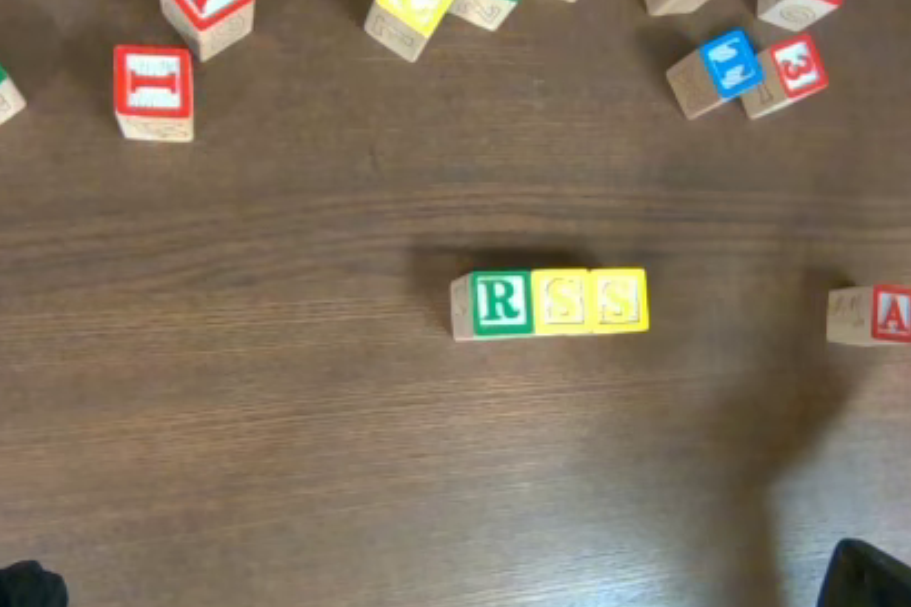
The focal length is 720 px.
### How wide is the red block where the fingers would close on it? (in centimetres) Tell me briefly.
Probably around 3.1 cm.

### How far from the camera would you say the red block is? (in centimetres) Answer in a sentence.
The camera is 30.1 cm from the red block.

